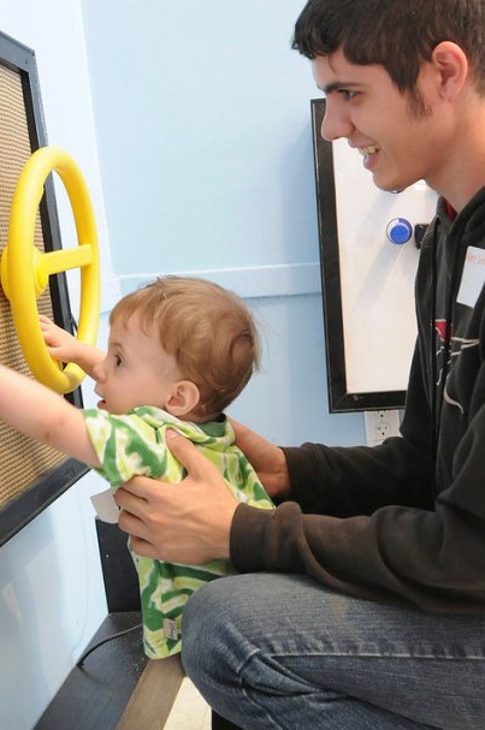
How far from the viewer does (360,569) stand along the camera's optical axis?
1.14m

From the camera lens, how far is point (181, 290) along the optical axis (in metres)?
1.32

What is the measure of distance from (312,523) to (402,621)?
0.15m

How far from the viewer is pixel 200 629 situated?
47.4 inches

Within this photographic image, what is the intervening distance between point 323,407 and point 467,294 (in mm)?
1230

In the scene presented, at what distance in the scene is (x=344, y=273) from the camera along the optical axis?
2.22 meters

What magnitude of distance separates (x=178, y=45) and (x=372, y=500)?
1297 millimetres

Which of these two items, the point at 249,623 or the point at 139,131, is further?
the point at 139,131

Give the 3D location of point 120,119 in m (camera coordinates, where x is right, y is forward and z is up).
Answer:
(-0.28, 2.36, 0.57)

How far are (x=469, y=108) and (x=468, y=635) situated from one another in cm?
62

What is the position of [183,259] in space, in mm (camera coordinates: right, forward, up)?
(-141, 2405, 253)

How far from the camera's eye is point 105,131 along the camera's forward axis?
2374 mm

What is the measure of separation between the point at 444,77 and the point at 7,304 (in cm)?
67

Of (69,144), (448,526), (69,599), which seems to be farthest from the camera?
(69,144)

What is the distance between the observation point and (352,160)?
219 cm

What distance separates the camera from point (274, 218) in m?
2.37

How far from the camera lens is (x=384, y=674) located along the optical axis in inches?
44.6

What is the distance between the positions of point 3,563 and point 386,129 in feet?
2.75

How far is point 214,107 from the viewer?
2346 millimetres

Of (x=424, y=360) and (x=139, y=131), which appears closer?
(x=424, y=360)

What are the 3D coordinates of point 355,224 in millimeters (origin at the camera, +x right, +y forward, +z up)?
(249, 2210, 309)

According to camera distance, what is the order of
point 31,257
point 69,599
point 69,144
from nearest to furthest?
point 31,257
point 69,599
point 69,144

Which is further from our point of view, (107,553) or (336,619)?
(107,553)
